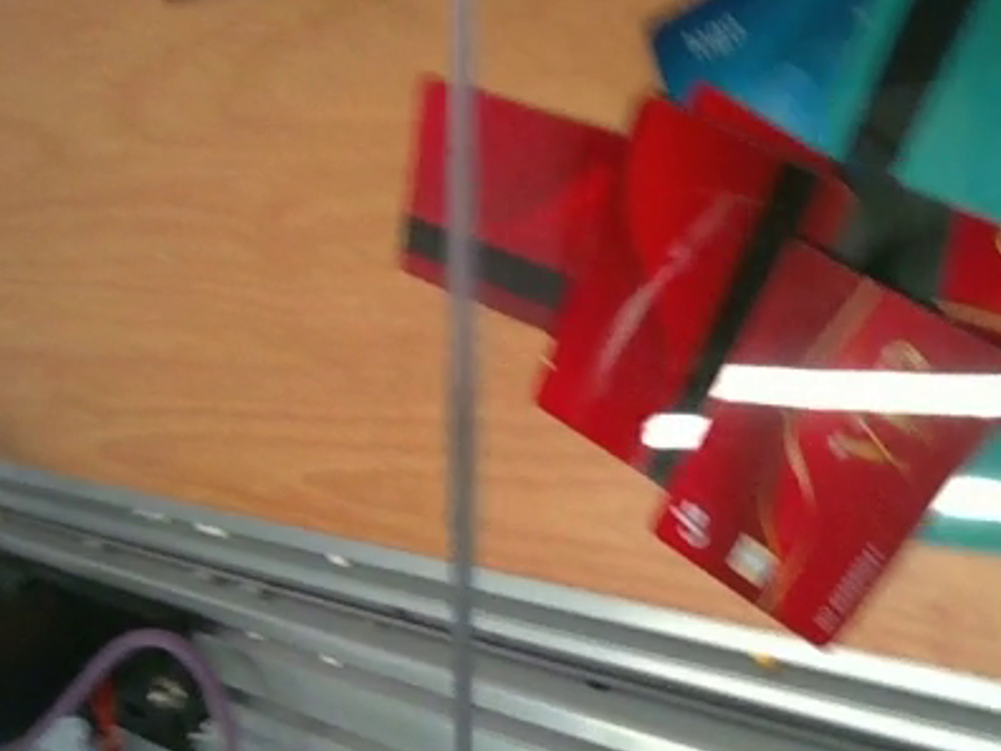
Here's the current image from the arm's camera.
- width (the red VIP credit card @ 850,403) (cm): 5.4
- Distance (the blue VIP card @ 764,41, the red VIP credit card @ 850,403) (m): 0.078
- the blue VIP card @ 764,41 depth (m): 0.203
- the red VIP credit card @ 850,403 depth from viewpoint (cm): 21.5
